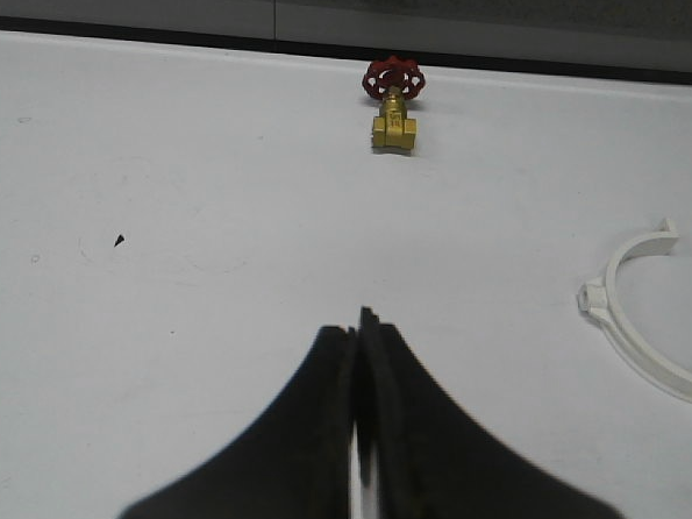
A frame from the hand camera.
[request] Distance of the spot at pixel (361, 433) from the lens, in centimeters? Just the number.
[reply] 11.5
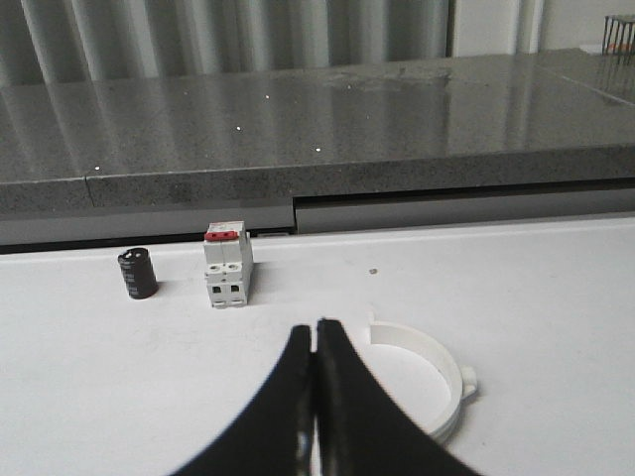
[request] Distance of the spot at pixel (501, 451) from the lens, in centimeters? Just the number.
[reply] 33.0
